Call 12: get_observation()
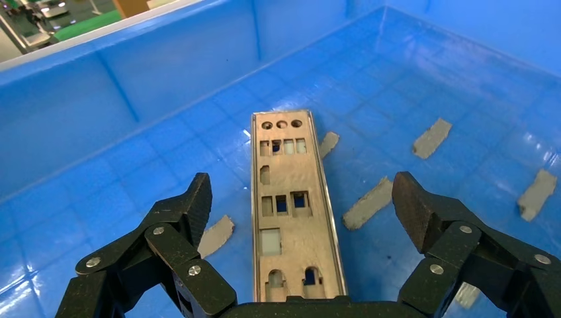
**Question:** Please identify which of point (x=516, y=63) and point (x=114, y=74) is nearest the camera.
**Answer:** point (x=114, y=74)

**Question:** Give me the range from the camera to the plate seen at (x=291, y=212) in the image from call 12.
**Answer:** 0.172 m

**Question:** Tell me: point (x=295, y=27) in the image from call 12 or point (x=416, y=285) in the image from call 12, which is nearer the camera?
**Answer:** point (x=416, y=285) in the image from call 12

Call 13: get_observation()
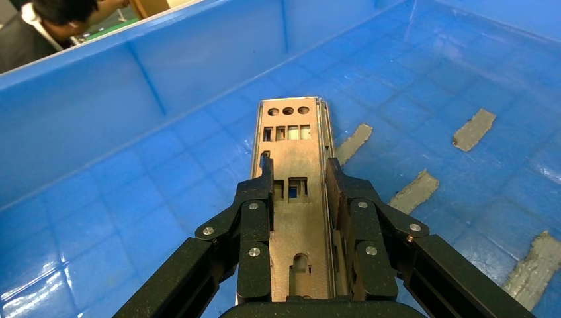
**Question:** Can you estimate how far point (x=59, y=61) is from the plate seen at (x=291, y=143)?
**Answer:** 0.147 m

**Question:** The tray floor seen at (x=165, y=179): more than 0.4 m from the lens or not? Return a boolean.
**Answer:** false

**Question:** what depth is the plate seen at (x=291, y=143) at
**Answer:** 0.196 m

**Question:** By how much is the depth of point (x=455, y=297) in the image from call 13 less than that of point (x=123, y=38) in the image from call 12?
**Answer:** 0.106 m

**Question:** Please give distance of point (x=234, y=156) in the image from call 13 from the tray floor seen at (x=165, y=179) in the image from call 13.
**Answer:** 0.050 m

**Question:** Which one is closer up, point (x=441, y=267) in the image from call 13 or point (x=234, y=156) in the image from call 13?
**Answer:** point (x=441, y=267) in the image from call 13

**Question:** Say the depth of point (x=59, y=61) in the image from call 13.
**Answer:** 0.167 m

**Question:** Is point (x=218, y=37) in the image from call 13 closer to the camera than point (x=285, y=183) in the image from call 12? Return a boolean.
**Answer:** false

